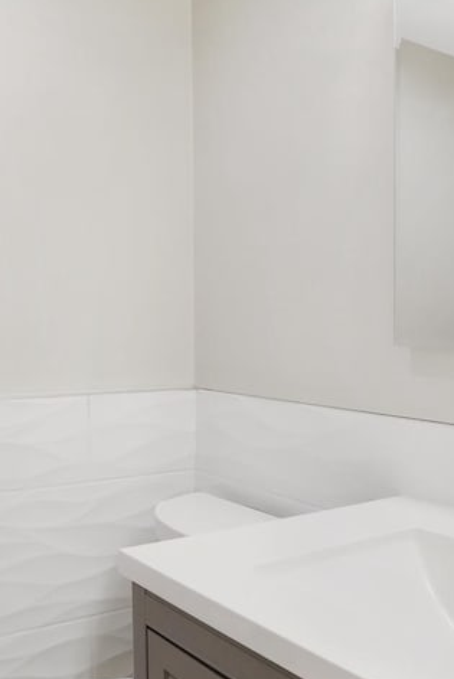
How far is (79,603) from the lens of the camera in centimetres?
191

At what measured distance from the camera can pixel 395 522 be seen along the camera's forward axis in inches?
50.4

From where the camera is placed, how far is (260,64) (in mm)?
1884

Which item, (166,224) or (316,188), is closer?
(316,188)

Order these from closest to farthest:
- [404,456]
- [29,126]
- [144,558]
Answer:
[144,558]
[404,456]
[29,126]

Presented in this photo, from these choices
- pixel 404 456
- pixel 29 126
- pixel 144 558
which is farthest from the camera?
pixel 29 126

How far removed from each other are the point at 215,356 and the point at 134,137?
23.3 inches

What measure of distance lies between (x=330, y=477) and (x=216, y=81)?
1040 mm

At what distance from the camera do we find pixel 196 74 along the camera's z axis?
6.95ft

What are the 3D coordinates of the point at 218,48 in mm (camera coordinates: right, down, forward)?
(-23, -728, 2034)

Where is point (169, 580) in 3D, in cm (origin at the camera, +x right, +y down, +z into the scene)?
(-8, 32, 102)

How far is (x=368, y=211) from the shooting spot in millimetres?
1595

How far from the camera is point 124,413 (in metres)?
1.99

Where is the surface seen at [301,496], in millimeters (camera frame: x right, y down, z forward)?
(165, 348, 1739)

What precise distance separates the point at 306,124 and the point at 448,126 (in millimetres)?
420

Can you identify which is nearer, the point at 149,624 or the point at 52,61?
the point at 149,624

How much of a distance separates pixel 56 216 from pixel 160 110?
42cm

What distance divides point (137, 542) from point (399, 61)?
1265mm

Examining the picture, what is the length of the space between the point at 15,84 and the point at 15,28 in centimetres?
13

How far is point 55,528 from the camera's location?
1.87 metres

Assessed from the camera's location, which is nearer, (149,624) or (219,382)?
(149,624)

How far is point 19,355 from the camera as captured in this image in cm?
184

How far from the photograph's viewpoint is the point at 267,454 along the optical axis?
6.06ft
